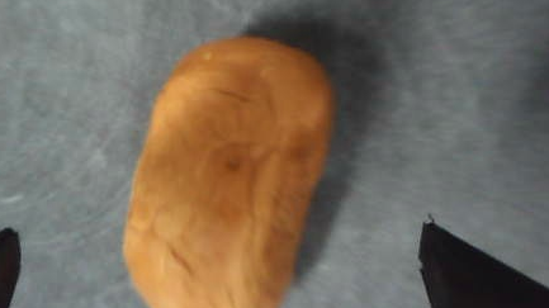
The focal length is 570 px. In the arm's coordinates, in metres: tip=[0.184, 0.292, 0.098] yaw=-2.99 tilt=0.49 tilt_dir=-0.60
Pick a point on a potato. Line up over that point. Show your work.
Potato: pixel (228, 188)
Going straight down, the gripper lands at: (252, 223)
Offset right in the picture ≈ -0.007 m
Offset up in the picture ≈ 0.009 m
Picture right, in the arm's axes = (cos(yaw), sin(yaw)) = (cos(-2.99), sin(-2.99)) = (-0.989, -0.151)
Picture up, in the arm's axes = (-sin(yaw), cos(yaw)) = (0.151, -0.989)
Move = offset right × picture right + offset up × picture up = -0.007 × (-0.989, -0.151) + 0.009 × (0.151, -0.989) = (0.008, -0.008) m
New position = tip + move = (0.184, 0.292) + (0.008, -0.008) = (0.192, 0.284) m
Distance to move = √(0.008² + (-0.008)²) = 0.011 m
Lined up already (within 0.02 m)? 0.011 < 0.02, so yes
